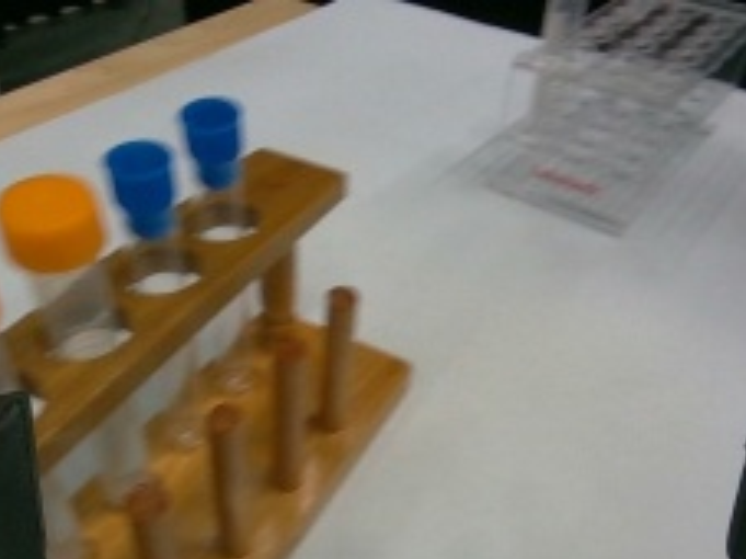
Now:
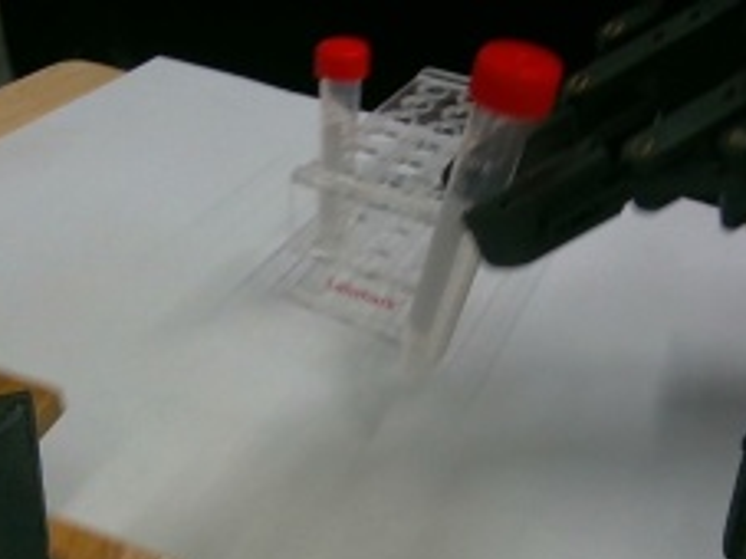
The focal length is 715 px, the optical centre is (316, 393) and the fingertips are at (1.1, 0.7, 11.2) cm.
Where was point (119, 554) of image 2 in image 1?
[362, 350]
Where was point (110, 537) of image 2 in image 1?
[353, 341]
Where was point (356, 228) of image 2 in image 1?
[569, 114]
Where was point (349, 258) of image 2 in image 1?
[558, 144]
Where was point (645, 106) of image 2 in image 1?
out of view
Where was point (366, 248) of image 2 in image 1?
[576, 135]
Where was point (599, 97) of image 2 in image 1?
out of view
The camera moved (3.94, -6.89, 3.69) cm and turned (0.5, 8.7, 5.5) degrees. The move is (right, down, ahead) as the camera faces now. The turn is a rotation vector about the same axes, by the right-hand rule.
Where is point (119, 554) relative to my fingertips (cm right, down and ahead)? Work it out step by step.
In image 1: (362, 350)
Lens distortion: small
Without the rotation = (362, 350) rotated by (-0.5, -8.7, -5.5) degrees = (249, 357)
Disparity in y = 357 − 554 = -197 px
Pixels from centre = 357 − 393 = -36 px
Depth = (focal length × move down − pixels from centre × move ahead) ÷ disparity = (715 × (-6.89) − (-36) × 3.69) ÷ (-197) = (-4926.35 − (-132.84)) ÷ (-197) = -4793.51 ÷ (-197) = 24.3 cm
Right of the camera = (x − centre x) × depth ÷ focal length = (119 − 316) × 24.3 ÷ 715 = -6.7 cm
Down from the camera = (y − centre y) × depth ÷ focal length = (554 − 393) × 24.3 ÷ 715 = 5.5 cm
Offset = (right, down, depth) − fingertips = (-6.7, 5.5, 24.3) − (1.1, 0.7, 11.2) = (-7.8, 4.8, 13.1) cm
If I closed now, would that point be between the fingertips? no
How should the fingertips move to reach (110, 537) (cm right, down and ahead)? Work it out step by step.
In image 1: (353, 341)
Lens distortion: small
Without the rotation = (353, 341) rotated by (-0.5, -8.7, -5.5) degrees = (239, 349)
Disparity in y = 349 − 537 = -188 px
Pixels from centre = 349 − 393 = -44 px
Depth = (focal length × move down − pixels from centre × move ahead) ÷ disparity = (715 × (-6.89) − (-44) × 3.69) ÷ (-188) = (-4926.35 − (-162.36)) ÷ (-188) = -4763.99 ÷ (-188) = 25.3 cm
Right of the camera = (x − centre x) × depth ÷ focal length = (110 − 316) × 25.3 ÷ 715 = -7.3 cm
Down from the camera = (y − centre y) × depth ÷ focal length = (537 − 393) × 25.3 ÷ 715 = 5.1 cm
Offset = (right, down, depth) − fingertips = (-7.3, 5.1, 25.3) − (1.1, 0.7, 11.2) = (-8.4, 4.4, 14.1) cm
If I closed now, would that point be between the fingertips? no
